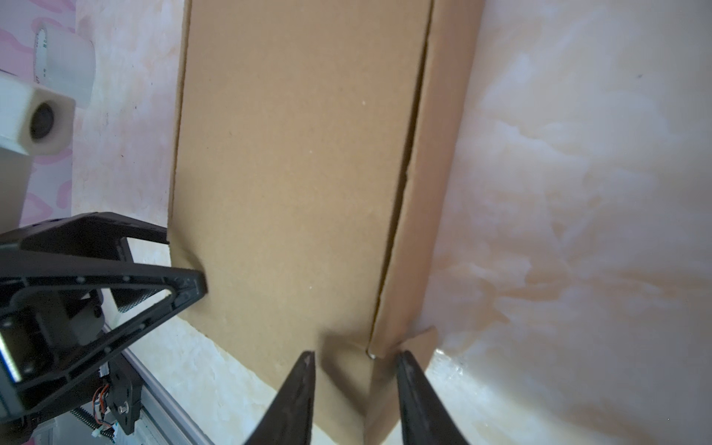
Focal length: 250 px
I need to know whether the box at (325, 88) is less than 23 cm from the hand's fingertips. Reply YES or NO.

YES

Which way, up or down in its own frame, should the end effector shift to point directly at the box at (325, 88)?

up

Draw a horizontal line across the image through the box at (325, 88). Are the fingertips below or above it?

below

